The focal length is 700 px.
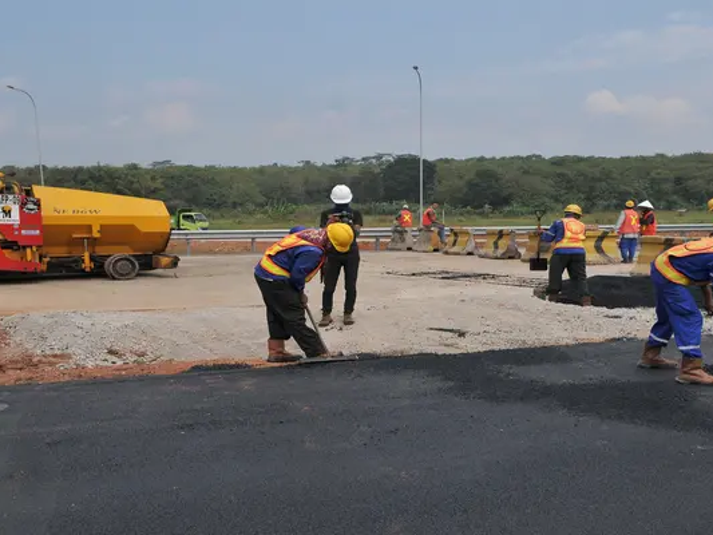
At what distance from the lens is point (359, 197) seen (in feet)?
211

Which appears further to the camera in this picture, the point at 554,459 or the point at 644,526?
the point at 554,459

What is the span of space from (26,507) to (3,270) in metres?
9.72

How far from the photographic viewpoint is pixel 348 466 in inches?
151

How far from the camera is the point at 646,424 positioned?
457 centimetres

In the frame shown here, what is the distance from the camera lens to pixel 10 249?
1204 cm

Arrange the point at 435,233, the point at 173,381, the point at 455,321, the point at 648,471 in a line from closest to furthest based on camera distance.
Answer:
the point at 648,471 < the point at 173,381 < the point at 455,321 < the point at 435,233

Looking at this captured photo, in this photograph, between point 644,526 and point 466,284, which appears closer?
point 644,526

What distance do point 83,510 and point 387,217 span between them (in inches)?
1687

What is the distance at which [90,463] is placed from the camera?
3.84 meters

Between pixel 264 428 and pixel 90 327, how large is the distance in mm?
3964

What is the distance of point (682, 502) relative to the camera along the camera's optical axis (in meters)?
3.44

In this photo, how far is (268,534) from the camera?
3.09 metres

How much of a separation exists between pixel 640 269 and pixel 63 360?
33.4ft

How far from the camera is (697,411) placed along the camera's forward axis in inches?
191

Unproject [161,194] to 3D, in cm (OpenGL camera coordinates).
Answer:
(-1648, 615, -5924)

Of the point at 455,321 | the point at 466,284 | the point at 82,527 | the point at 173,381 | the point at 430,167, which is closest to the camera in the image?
the point at 82,527

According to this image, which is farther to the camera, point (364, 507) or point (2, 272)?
point (2, 272)

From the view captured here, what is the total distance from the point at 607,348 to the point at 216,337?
3979mm

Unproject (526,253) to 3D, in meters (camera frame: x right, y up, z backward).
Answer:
(4.06, 0.34, -16.88)

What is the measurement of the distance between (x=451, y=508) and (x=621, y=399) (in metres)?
2.30

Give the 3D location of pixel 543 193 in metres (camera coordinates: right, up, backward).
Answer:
(17.18, 6.81, -64.84)

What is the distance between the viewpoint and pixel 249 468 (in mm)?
3794
